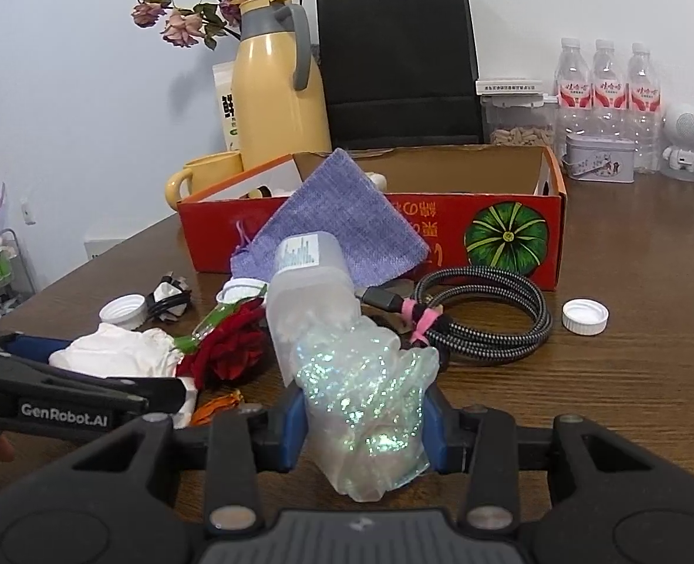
The distance between the lens and pixel <442, 53> is 59 centimeters.
The distance between the lens and pixel <34, 271> is 149 centimeters.
The distance between the lens and pixel <386, 262> is 31 centimeters.
